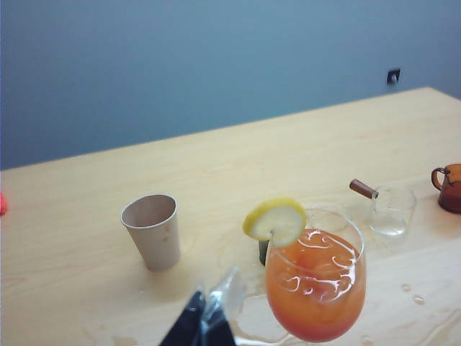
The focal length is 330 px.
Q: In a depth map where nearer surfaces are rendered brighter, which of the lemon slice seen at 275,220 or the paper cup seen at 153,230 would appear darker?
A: the paper cup
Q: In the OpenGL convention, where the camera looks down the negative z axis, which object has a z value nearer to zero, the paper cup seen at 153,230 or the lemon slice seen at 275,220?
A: the lemon slice
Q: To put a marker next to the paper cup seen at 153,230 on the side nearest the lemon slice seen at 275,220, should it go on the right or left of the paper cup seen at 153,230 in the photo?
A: right
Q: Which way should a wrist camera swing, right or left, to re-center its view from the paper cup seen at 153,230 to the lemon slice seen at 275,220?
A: right
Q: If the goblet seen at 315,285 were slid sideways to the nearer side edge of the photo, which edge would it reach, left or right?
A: right
